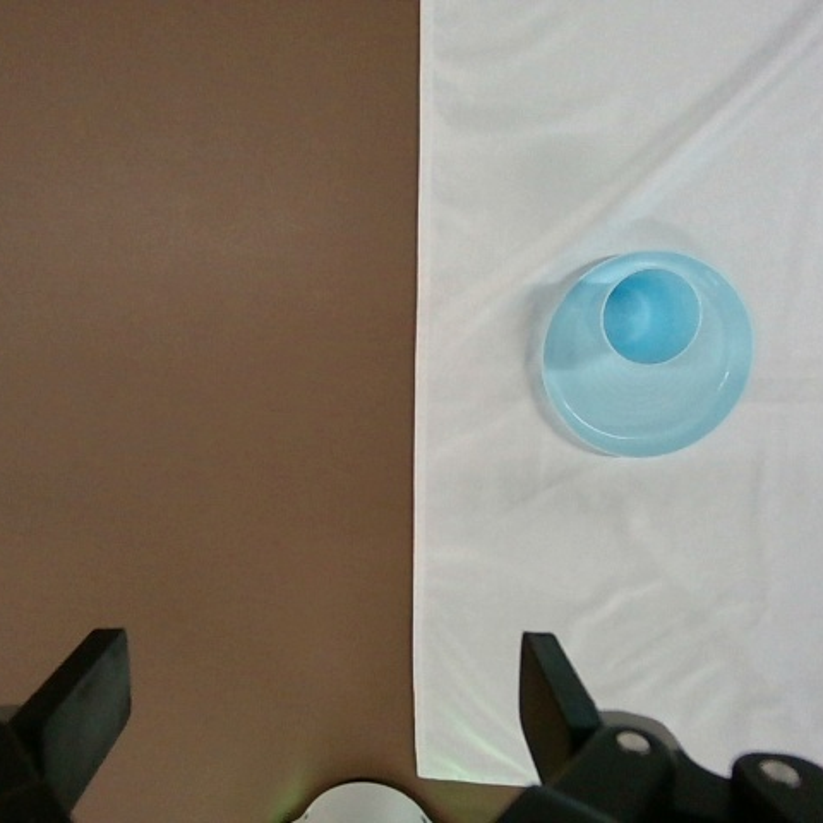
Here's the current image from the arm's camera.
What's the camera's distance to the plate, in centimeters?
60.6cm.

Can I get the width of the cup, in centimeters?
18.4cm.

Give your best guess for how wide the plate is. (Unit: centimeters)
18.4cm.

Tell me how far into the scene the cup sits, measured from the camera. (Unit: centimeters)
58.0cm.

